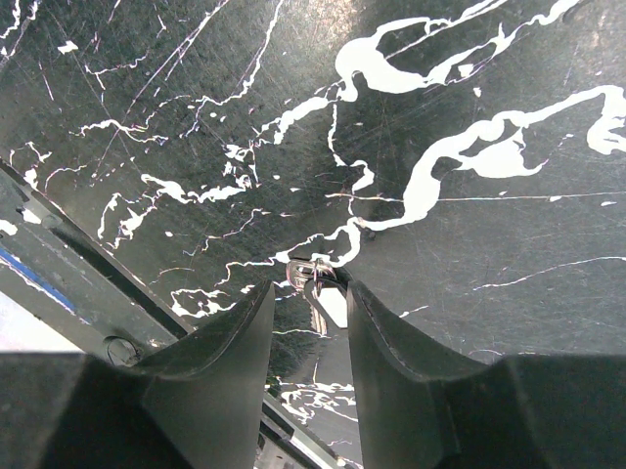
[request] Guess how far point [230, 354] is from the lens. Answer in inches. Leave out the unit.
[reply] 3.1
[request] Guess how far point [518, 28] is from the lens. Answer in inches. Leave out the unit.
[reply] 3.8
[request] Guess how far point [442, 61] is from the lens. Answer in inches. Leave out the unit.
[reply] 4.2
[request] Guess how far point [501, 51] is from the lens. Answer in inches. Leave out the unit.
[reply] 3.9
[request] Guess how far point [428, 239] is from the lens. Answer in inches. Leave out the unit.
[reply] 5.8
